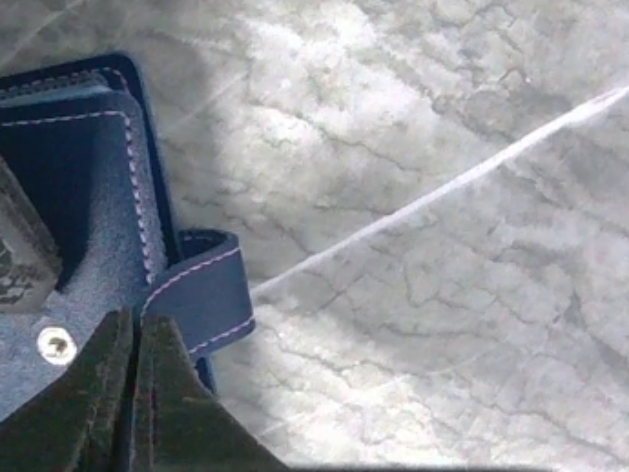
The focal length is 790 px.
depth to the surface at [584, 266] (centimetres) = 18
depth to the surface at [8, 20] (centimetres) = 16
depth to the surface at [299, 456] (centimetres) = 20
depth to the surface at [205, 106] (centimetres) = 17
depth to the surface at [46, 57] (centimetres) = 17
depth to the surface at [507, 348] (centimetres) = 18
